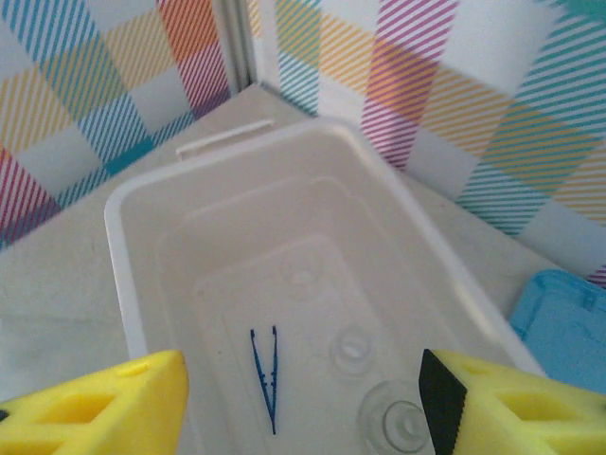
[request] Which direction and how far sideways to align the fingertips with the large translucent white plastic tub located at (121, 275)?
[reply] Approximately 13 cm to the left.
[request] how far is the flat blue rectangular lid located at (566, 322) in front of gripper along the direction its pointing
[reply] Looks like 26 cm.
[request] am i left of the flat blue rectangular lid located at (566, 322)
Write 1 for yes and 0 for no.
[reply] 1
[request] how far ahead along the gripper direction is the large translucent white plastic tub located at (121, 275)
[reply] 16 cm in the pointing direction.
